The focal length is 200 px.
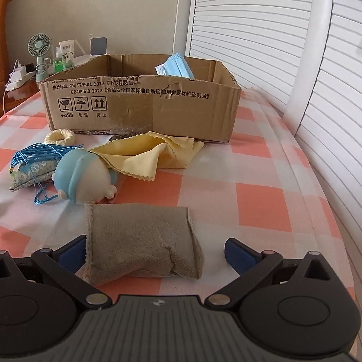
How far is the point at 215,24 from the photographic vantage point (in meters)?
0.628

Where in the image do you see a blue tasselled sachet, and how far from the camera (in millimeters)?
[32,167], 167 millimeters

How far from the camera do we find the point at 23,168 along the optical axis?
0.543ft

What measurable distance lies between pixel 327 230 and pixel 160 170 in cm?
19.5

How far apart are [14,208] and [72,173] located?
3.40 inches

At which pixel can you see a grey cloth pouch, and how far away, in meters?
(143, 242), 0.131 meters

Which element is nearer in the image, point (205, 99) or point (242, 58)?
point (205, 99)

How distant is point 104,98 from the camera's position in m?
0.222

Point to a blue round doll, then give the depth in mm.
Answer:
(85, 175), 145 mm

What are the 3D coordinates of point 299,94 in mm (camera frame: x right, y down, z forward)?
(244, -176, 343)

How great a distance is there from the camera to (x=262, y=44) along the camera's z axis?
1.469ft

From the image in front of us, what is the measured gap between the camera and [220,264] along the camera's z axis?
0.476 feet

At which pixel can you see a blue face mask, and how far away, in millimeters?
(175, 68), 277 millimeters

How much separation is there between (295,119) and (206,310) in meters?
0.429

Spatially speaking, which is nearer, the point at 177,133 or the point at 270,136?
the point at 177,133

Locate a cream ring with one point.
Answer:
(59,137)

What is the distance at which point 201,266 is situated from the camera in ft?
0.442

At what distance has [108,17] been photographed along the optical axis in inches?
27.94

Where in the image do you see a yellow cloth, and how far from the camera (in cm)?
[143,159], 17.2 cm

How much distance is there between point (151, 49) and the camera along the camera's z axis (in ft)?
2.932

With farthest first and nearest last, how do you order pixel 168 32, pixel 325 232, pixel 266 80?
pixel 168 32 → pixel 266 80 → pixel 325 232

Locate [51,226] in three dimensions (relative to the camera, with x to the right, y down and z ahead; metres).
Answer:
(-0.109, 0.038, 0.147)

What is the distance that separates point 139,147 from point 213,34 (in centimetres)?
73.7
